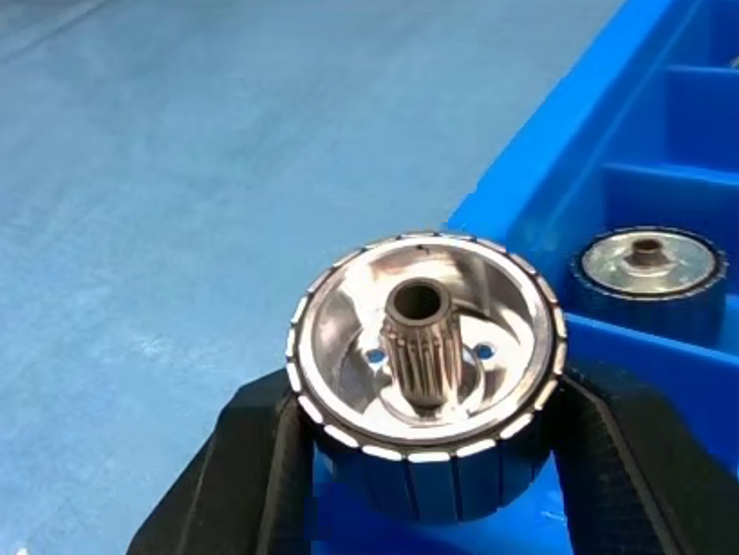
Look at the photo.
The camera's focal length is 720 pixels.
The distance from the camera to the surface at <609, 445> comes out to 3.0 inches.
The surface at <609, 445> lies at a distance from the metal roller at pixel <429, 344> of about 0.9 inches.
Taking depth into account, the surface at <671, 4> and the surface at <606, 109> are 2.3 inches apart.
